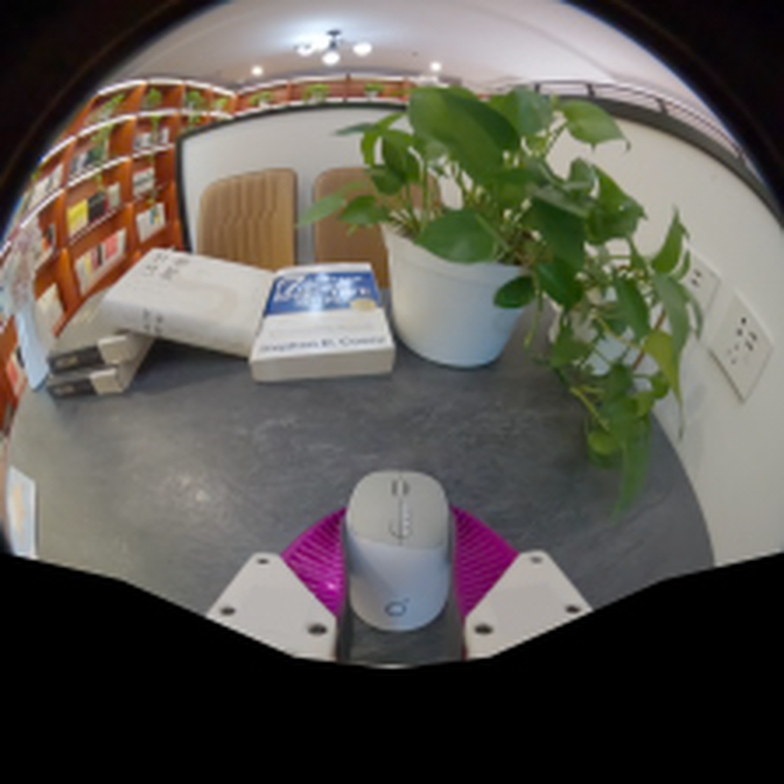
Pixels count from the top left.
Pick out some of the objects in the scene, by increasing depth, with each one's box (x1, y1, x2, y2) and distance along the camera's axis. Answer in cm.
thick white book: [102, 248, 273, 357], 27.2 cm
thick white book: [248, 262, 396, 382], 31.2 cm
brown chair: [315, 168, 388, 287], 78.9 cm
brown chair: [196, 168, 298, 270], 90.2 cm

